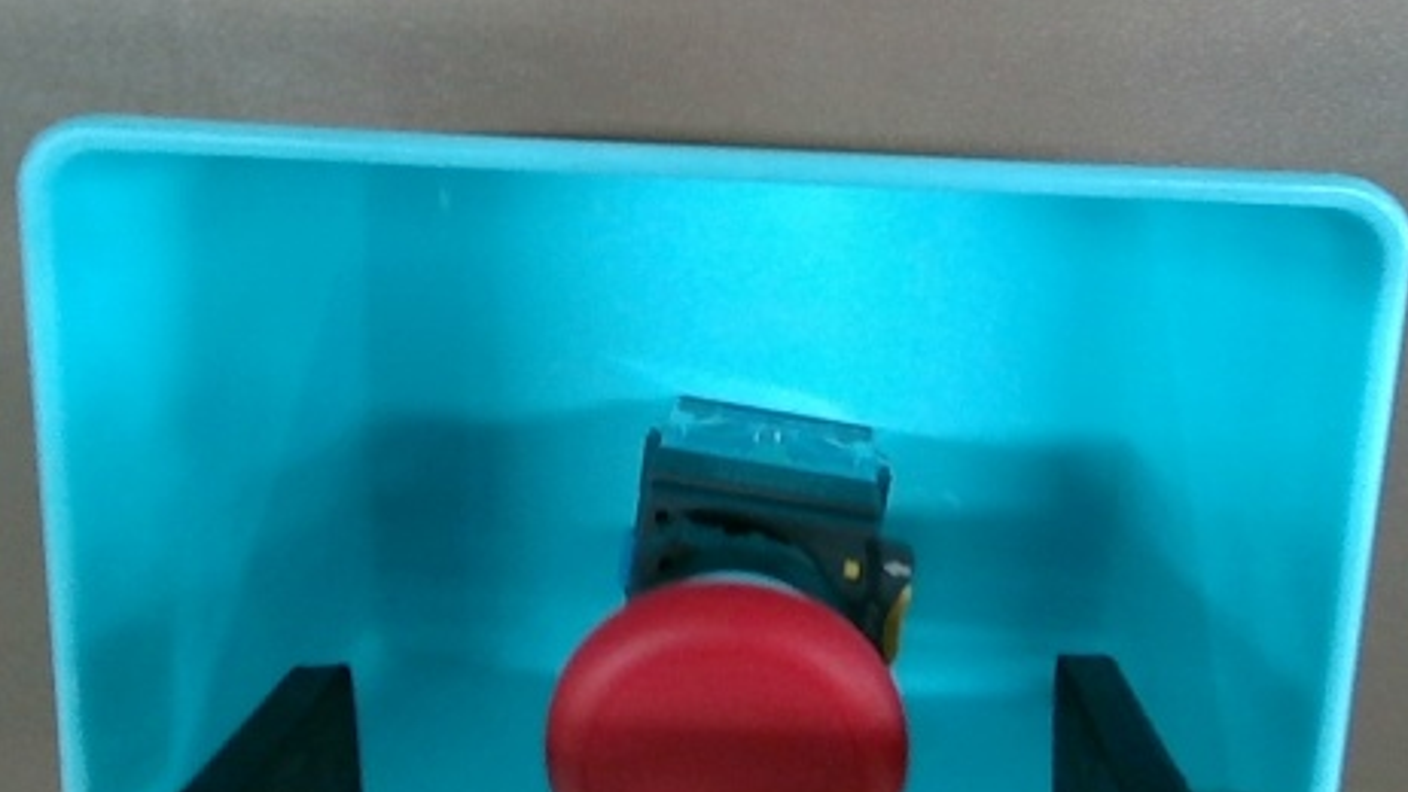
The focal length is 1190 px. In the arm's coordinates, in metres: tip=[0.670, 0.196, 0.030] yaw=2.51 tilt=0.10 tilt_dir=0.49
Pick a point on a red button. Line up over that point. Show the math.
Red button: at (726, 753)
Where the gripper would land: (712, 688)
Offset right in the image ≈ 0.007 m
Offset up in the image ≈ 0.015 m, ignoring height (the point only appears below the landing spot because of the viewpoint)
Image right, in the arm's axes = (cos(yaw), sin(yaw)) = (cos(2.51), sin(2.51)) = (-0.807, 0.590)
Image up, in the arm's axes = (-sin(yaw), cos(yaw)) = (-0.590, -0.807)
Move = offset right * image right + offset up * image up = 0.007 * (-0.807, 0.590) + 0.015 * (-0.590, -0.807) = (-0.014, -0.008) m
New position = tip + move = (0.670, 0.196) + (-0.014, -0.008) = (0.656, 0.188) m
Length of the move = sqrt((-0.014)^2 + (-0.008)^2) = 0.016 m
Already lined up (within 0.02 m)? 0.016 < 0.02, so yes
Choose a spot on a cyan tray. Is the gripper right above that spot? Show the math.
Cyan tray: at (199, 412)
Where the gripper would land: (712, 688)
Offset right in the image ≈ -0.063 m
Offset up in the image ≈ 0.043 m
Image right, in the arm's axes = (cos(yaw), sin(yaw)) = (cos(2.51), sin(2.51)) = (-0.807, 0.590)
Image up, in the arm's axes = (-sin(yaw), cos(yaw)) = (-0.590, -0.807)
Move = offset right * image right + offset up * image up = -0.063 * (-0.807, 0.590) + 0.043 * (-0.590, -0.807) = (0.025, -0.072) m
New position = tip + move = (0.670, 0.196) + (0.025, -0.072) = (0.695, 0.124) m
Length of the move = sqrt(0.025^2 + (-0.072)^2) = 0.076 m
Lined up (within 0.02 m)? 0.076 >= 0.02, so no
